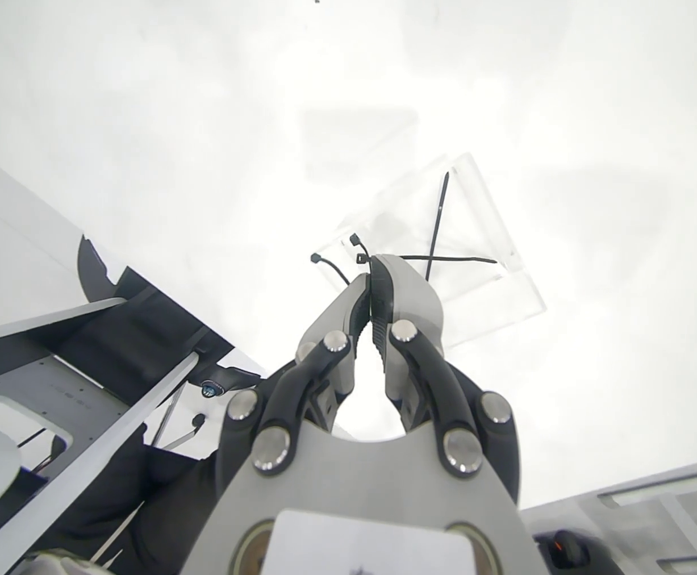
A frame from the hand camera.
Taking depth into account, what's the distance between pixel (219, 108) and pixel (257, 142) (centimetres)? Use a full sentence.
Taking depth into account, pixel (219, 108) and pixel (257, 142) are 2.8 centimetres apart.
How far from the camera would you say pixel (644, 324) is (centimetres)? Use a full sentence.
From the lens, pixel (644, 324) is about 15.9 centimetres away.
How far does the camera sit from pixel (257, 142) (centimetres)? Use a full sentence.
Pixel (257, 142) lies at roughly 15.8 centimetres from the camera.
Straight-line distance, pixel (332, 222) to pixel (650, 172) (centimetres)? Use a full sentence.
Measured in 3D, the distance from pixel (332, 222) to pixel (650, 172) is 18.3 centimetres.
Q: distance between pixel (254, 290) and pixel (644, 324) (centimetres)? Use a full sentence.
The direct distance between pixel (254, 290) and pixel (644, 324) works out to 28.5 centimetres.
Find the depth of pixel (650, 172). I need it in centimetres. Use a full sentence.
The camera depth at pixel (650, 172) is 11.9 centimetres.
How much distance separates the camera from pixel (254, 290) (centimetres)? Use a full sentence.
The distance between the lens and pixel (254, 290) is 21.4 centimetres.
